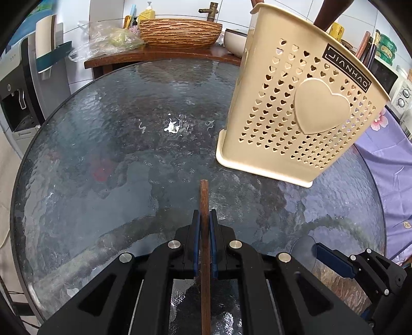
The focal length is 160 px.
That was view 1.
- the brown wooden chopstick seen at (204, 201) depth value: 132 mm
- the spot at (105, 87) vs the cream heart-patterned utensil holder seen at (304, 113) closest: The cream heart-patterned utensil holder seen at (304, 113)
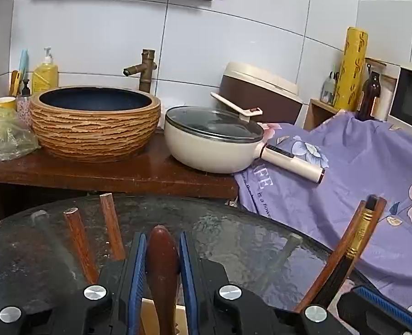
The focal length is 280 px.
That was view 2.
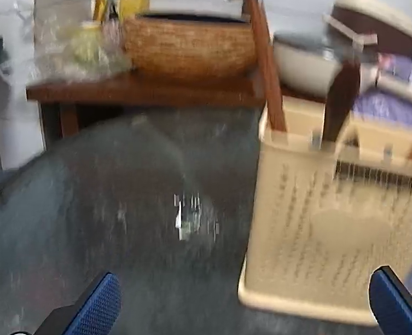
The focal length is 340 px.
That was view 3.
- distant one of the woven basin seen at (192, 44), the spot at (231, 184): The woven basin seen at (192, 44)
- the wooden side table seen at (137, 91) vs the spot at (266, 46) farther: The wooden side table seen at (137, 91)
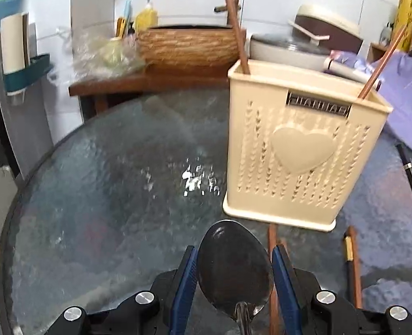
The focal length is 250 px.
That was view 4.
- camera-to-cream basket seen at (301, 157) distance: 210 mm
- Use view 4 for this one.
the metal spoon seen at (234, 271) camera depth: 110 mm
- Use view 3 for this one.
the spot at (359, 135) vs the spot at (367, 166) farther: The spot at (359, 135)
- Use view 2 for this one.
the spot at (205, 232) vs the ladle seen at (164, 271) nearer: The ladle seen at (164, 271)
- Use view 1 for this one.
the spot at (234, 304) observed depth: 92 mm
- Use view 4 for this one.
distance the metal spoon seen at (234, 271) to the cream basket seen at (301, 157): 137 mm
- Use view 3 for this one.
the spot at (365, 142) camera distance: 243 mm
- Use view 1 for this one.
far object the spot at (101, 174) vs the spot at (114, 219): The spot at (101, 174)
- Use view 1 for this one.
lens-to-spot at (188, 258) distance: 74 mm
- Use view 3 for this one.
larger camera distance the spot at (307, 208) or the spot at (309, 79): The spot at (309, 79)
